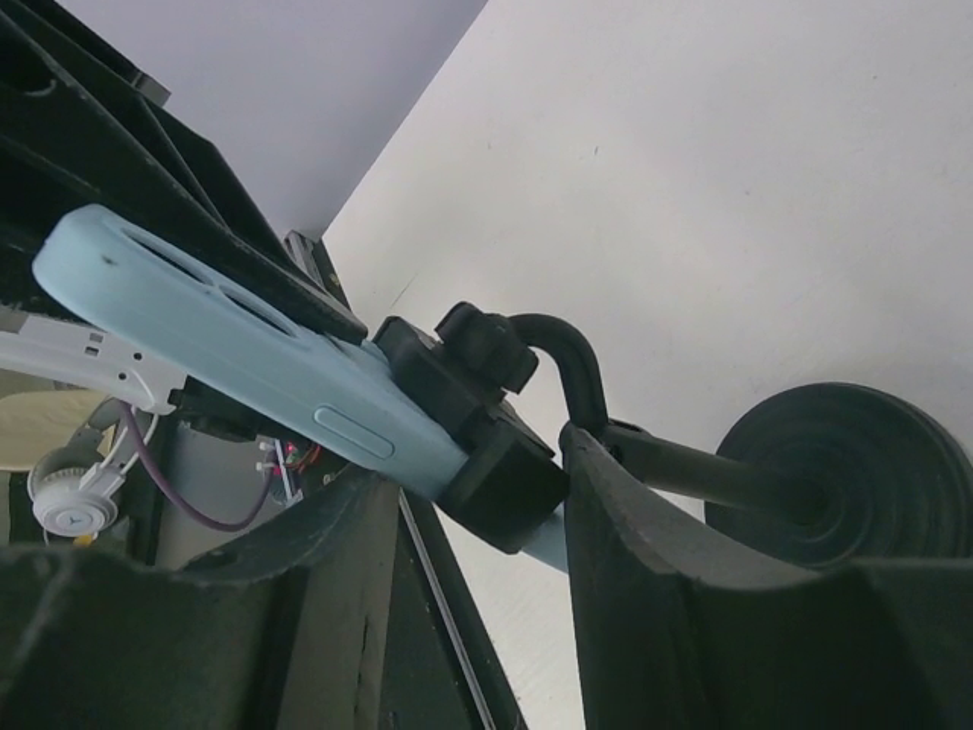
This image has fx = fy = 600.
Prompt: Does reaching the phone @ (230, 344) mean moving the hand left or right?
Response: left

